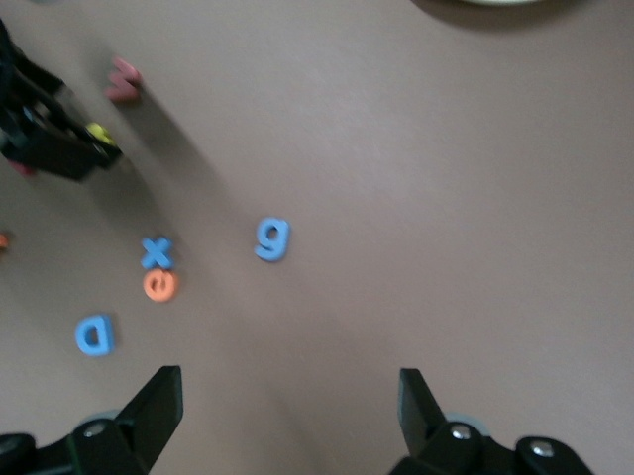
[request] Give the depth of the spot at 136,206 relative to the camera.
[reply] 33 cm.
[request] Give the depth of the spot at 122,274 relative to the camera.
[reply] 33 cm.
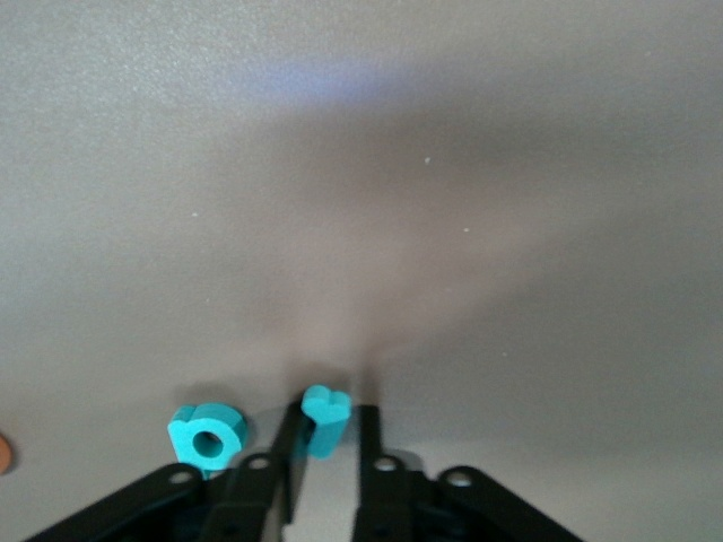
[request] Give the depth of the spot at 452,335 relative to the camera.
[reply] 15 cm.
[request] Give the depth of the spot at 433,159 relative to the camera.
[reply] 12 cm.
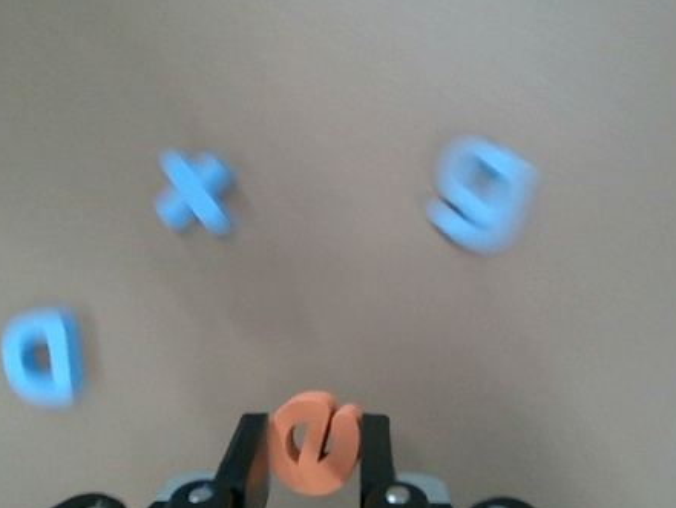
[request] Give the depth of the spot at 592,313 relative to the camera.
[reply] 20 cm.
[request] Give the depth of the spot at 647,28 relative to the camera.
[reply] 19 cm.
